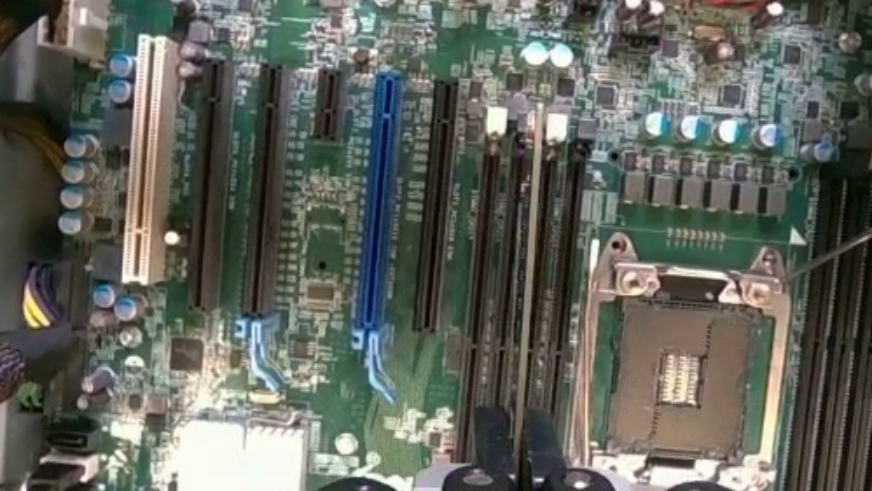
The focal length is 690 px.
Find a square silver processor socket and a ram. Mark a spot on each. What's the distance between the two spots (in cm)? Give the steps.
Square silver processor socket: at (682, 376), depth: about 25.3 cm
Ram: at (521, 296), depth: about 24.8 cm
Difference across the image: about 6.7 cm
Depth difference = 25.3 - 24.8 = 0.5 cm
Total distance = sqrt(difference across the image^2 + depth difference^2) = sqrt(6.7^2 + 0.5^2) = 6.7 cm
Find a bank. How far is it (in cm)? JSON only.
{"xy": [563, 278], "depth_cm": 24.9}
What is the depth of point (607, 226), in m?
0.25
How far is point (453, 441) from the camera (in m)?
0.25
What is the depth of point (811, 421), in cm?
25.5
